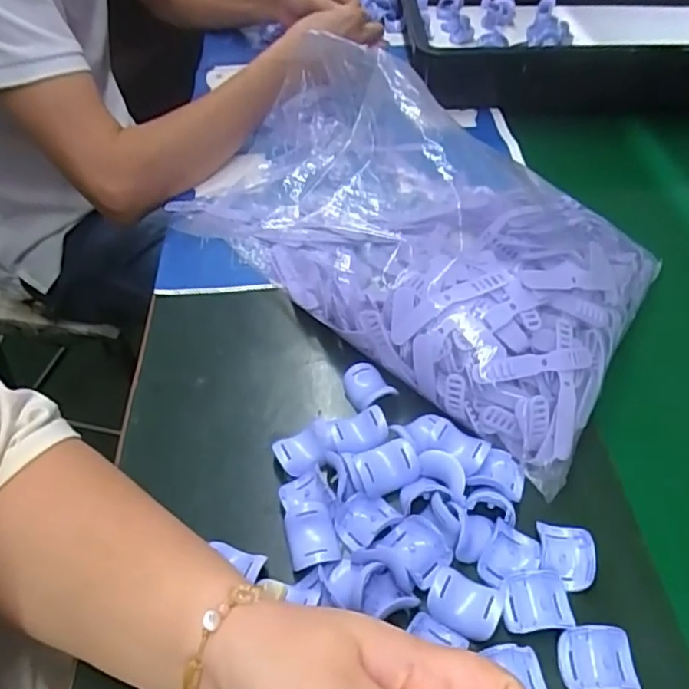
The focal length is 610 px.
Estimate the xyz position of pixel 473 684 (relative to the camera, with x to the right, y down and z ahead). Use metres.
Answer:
(0.049, 0.129, 0.231)

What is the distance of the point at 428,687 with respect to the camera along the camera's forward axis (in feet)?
0.752

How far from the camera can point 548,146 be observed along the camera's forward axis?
2.514 feet

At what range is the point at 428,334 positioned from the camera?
41.1 cm

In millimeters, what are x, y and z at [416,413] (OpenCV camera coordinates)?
(51, 48, 429)

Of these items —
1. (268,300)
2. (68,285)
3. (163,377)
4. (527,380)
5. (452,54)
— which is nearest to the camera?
(527,380)

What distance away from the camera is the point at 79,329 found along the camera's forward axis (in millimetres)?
913

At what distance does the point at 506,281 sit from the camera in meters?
0.416

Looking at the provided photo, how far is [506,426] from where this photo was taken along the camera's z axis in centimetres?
40.2

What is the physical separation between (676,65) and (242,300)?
1.983ft

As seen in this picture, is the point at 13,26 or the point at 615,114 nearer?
the point at 13,26

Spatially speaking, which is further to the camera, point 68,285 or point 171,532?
point 68,285

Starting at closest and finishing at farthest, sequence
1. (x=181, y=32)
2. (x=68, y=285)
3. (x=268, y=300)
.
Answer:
(x=268, y=300) → (x=68, y=285) → (x=181, y=32)

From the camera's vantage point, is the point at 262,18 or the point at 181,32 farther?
the point at 181,32

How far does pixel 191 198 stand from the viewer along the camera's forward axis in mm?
616

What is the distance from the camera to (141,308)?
30.76 inches

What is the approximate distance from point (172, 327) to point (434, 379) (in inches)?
8.97

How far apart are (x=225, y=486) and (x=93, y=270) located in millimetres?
484

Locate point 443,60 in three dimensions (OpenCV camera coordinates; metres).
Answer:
(0.115, -0.332, 0.711)

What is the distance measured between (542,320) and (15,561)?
343mm

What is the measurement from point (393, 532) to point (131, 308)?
549 millimetres

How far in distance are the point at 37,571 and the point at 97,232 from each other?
0.588 m

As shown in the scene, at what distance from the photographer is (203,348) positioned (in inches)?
19.18
